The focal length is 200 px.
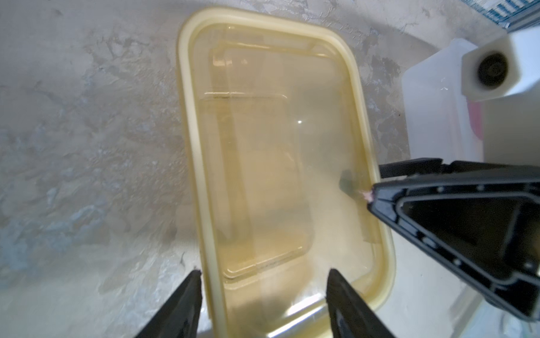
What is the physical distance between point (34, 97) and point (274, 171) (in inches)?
6.45

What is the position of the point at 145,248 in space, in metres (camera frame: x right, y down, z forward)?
(-0.083, 0.050, 0.134)

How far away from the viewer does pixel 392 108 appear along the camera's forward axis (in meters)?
0.264

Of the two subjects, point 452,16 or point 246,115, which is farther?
point 452,16

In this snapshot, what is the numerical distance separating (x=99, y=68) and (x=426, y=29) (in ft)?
1.461

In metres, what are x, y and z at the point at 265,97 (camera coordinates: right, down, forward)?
(-0.004, -0.060, 0.179)

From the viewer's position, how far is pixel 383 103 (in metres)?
0.259

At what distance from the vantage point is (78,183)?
4.81 inches

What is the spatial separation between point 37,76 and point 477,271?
26.9cm

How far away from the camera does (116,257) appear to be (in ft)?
0.416

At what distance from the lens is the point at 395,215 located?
0.116 metres

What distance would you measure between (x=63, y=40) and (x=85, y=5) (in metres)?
0.029

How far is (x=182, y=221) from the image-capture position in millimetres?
145

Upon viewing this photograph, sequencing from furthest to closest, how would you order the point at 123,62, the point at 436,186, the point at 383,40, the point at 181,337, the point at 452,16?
the point at 452,16, the point at 383,40, the point at 123,62, the point at 436,186, the point at 181,337

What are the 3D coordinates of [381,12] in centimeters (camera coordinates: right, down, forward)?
(15.6, -20.6, 27.9)

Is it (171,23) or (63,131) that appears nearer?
(63,131)

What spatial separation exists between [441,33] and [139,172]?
495 millimetres

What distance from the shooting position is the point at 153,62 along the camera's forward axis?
14.8 cm

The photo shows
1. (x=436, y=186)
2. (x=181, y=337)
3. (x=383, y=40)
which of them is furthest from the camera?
(x=383, y=40)

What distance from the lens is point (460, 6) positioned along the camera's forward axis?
1.309 ft

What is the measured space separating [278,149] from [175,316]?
0.436ft

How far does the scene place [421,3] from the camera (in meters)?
0.331

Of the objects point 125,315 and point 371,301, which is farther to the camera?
point 371,301
